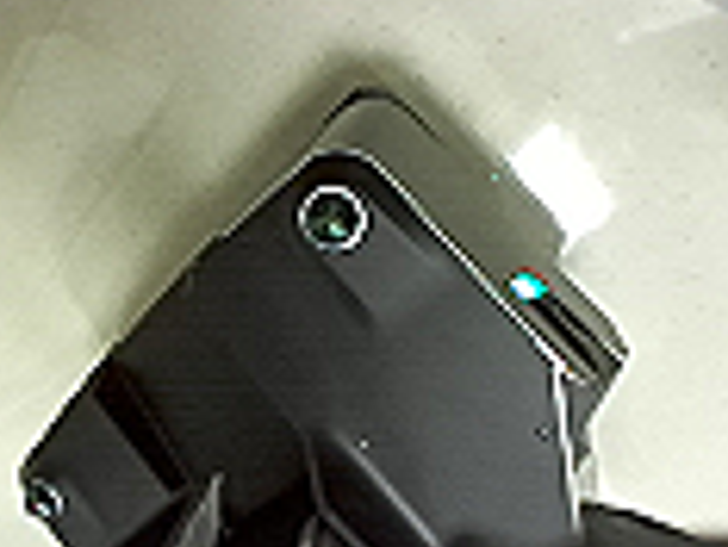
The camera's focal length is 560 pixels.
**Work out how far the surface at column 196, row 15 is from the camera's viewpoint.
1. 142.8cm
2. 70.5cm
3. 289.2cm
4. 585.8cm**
2

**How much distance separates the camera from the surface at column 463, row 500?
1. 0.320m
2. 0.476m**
2

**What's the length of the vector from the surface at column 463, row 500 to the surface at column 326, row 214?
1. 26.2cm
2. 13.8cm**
1

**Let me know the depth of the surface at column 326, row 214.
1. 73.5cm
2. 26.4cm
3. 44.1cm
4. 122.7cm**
3

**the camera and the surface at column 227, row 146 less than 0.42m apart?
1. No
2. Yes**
1

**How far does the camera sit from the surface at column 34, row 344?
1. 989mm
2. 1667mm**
1

